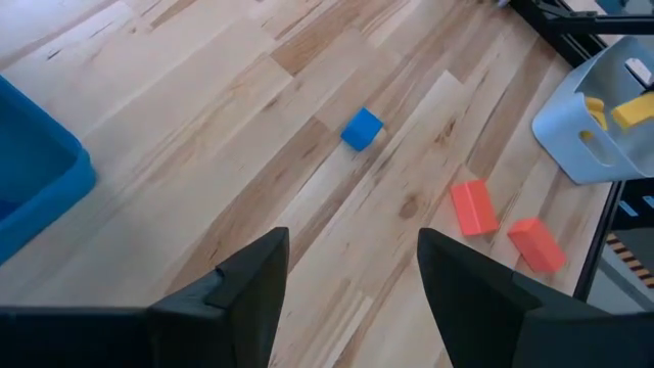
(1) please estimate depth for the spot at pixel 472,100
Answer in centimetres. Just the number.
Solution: 45.5
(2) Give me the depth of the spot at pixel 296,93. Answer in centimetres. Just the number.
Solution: 37.3
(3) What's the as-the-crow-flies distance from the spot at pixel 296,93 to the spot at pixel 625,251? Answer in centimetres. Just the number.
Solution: 189.4
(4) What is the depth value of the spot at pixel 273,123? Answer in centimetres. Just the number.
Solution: 35.6
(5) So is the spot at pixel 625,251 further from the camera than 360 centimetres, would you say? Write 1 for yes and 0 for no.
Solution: 0
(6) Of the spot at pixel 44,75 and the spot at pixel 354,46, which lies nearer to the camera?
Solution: spot at pixel 44,75
